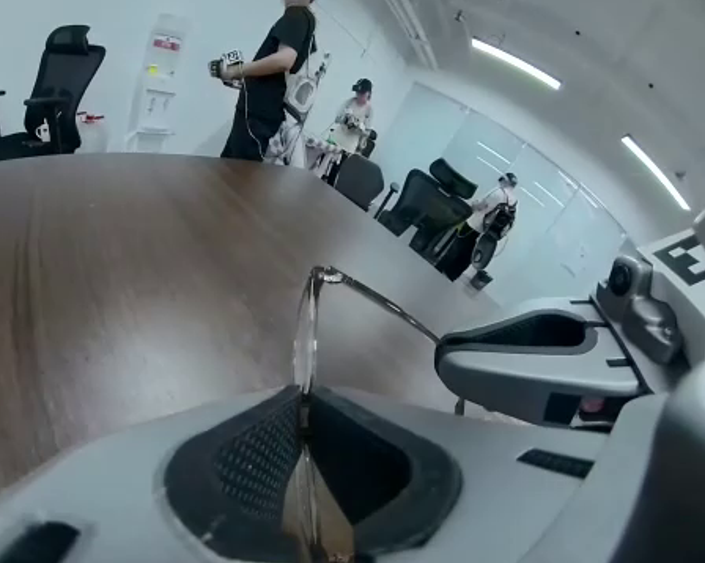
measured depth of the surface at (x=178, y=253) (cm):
24.0
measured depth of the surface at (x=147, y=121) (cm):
110.1
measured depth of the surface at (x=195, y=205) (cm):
32.2
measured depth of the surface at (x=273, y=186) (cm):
54.1
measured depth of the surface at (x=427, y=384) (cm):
33.5
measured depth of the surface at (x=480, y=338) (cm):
13.7
